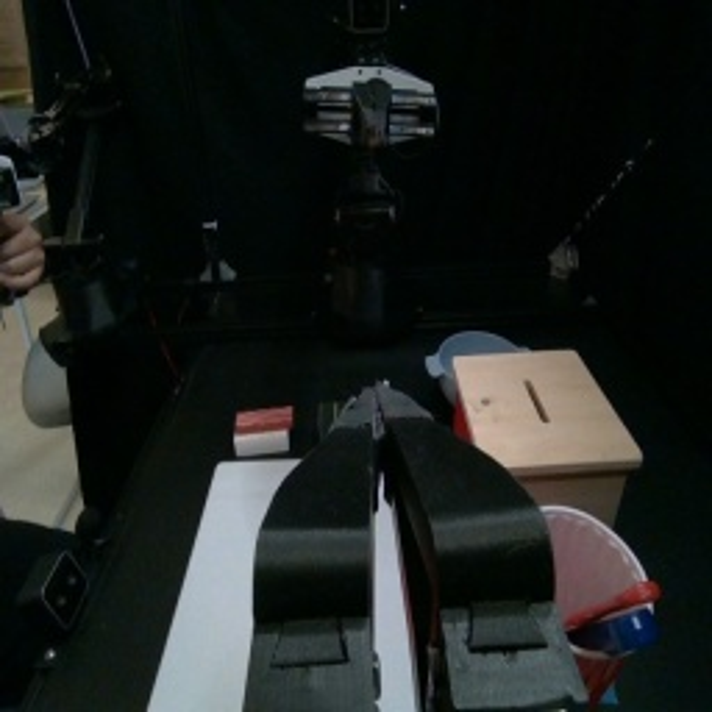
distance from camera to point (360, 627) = 7.2 cm
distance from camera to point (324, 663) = 6.8 cm
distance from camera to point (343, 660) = 6.8 cm
